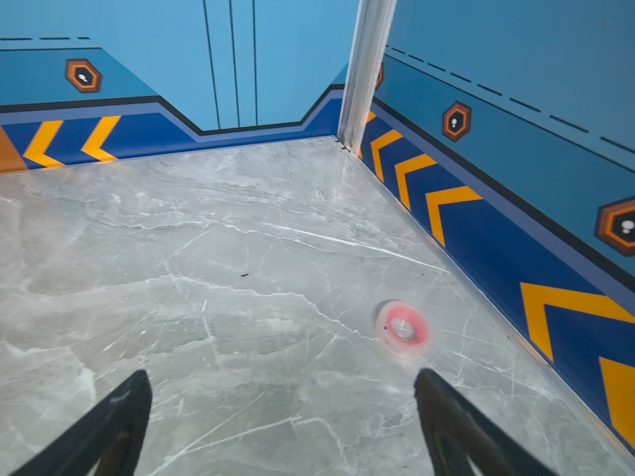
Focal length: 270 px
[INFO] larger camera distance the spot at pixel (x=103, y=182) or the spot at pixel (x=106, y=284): spot at pixel (x=103, y=182)
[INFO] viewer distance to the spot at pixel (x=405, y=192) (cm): 47.7
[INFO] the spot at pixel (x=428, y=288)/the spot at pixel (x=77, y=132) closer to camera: spot at pixel (x=428, y=288)
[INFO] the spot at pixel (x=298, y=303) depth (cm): 27.4
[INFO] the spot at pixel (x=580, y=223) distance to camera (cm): 27.9
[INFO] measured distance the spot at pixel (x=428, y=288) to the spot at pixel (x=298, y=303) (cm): 14.4
